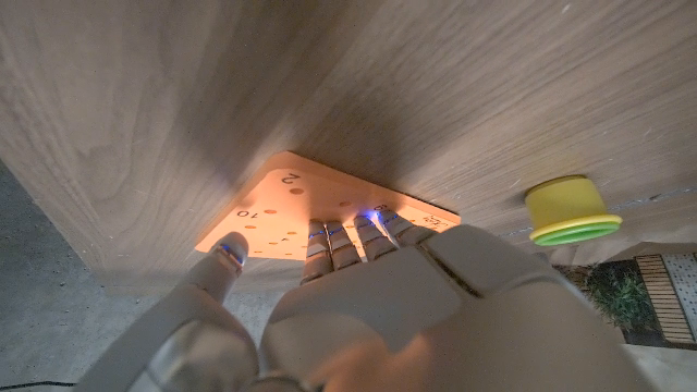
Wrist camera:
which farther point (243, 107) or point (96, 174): point (96, 174)
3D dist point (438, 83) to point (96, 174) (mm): 129
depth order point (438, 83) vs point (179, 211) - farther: point (179, 211)
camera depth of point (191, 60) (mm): 60
